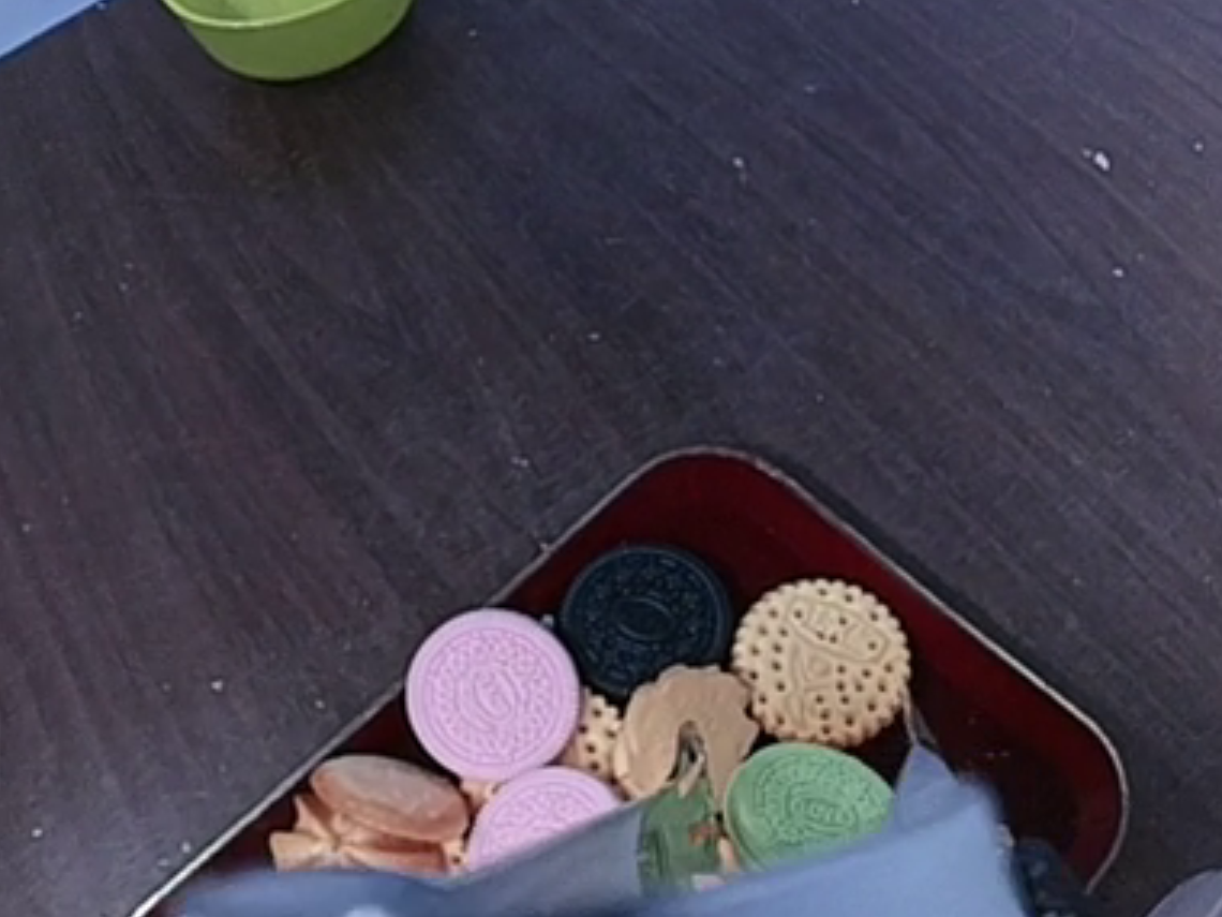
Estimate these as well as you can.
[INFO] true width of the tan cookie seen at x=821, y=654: 4.6 centimeters
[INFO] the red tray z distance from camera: 31.0 centimeters
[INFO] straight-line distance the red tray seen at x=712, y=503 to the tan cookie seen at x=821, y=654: 5.6 centimeters
